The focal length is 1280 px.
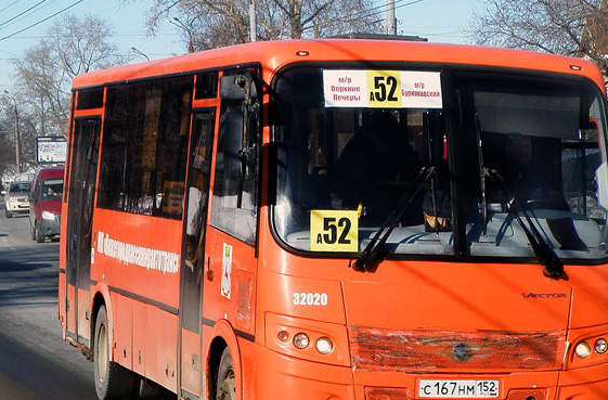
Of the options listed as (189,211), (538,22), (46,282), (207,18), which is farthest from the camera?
(207,18)

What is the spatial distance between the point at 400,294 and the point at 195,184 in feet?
6.95

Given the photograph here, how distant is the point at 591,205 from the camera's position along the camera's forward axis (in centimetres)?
771

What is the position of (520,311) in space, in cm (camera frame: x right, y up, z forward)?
(124, -64, 732)

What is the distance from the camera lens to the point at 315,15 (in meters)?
56.3

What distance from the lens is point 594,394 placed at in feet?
24.6

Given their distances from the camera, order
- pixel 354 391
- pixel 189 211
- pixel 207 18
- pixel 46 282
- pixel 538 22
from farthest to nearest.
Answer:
pixel 207 18
pixel 538 22
pixel 46 282
pixel 189 211
pixel 354 391

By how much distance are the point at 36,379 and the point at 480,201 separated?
625cm

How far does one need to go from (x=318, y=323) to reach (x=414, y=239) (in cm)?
73

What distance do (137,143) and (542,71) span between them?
3.93 metres

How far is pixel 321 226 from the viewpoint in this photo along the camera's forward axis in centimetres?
733

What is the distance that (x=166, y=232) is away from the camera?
30.6ft

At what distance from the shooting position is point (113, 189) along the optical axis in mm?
11187

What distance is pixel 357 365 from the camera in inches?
284

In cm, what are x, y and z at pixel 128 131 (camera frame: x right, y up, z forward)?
(-147, 58, 1092)

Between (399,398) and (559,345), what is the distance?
3.27ft

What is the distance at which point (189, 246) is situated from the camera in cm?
879

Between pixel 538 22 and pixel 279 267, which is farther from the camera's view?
pixel 538 22

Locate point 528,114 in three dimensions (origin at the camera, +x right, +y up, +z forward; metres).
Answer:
(1.37, 0.52, 7.74)

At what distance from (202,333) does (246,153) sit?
4.72 ft

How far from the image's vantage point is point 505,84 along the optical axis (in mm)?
7762

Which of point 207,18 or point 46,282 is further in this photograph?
point 207,18

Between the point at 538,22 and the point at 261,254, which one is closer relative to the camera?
the point at 261,254
